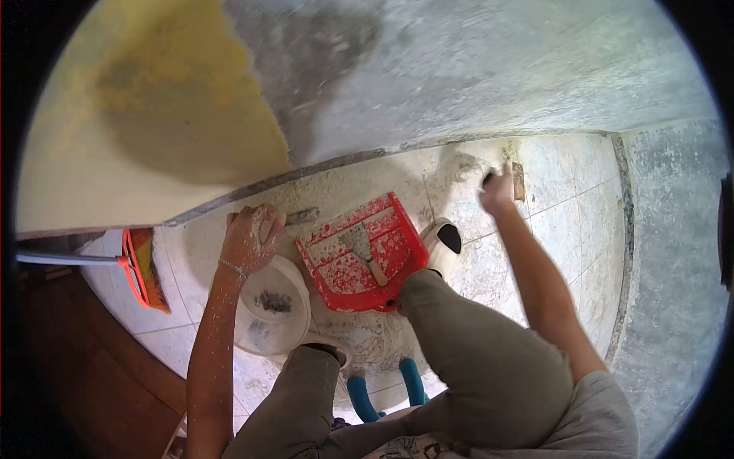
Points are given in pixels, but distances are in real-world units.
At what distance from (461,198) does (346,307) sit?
0.435 m

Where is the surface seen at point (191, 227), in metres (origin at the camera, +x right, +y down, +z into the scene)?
(-0.498, -0.009, 0.489)

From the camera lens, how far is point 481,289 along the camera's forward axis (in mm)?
687

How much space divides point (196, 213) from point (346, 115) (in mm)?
464

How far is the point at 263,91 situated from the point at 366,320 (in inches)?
23.40

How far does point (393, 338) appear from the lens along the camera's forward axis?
63.7 cm

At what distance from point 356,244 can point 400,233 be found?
0.396ft

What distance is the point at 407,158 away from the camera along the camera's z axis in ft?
2.010

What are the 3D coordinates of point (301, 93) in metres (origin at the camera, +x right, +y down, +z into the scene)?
(-0.068, -0.123, 0.178)

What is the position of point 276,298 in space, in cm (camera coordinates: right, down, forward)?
(-24.1, 16.1, 51.3)

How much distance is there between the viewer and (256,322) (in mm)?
487

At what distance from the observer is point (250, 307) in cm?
50.0

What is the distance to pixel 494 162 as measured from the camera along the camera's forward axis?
2.183 ft

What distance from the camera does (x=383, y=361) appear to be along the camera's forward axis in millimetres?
633

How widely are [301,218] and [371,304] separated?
0.262m

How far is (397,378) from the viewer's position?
0.642 meters

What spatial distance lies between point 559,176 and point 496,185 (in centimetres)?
57.7

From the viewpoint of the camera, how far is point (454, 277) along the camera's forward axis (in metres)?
0.668
